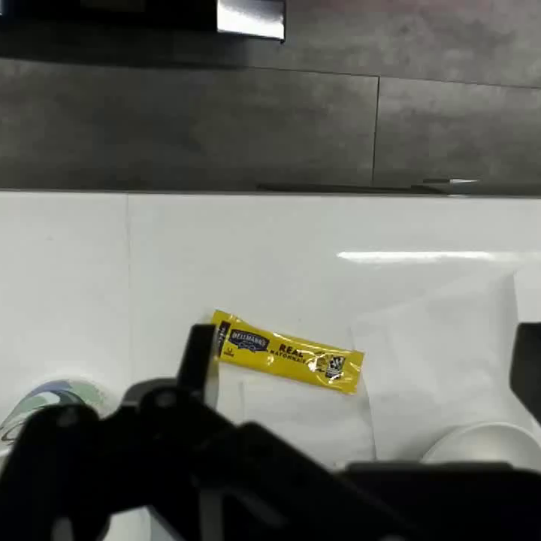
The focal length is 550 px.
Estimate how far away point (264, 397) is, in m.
0.358
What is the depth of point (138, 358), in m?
0.333
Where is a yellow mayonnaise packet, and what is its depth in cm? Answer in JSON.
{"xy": [292, 358], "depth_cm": 35.2}
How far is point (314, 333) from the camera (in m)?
0.357
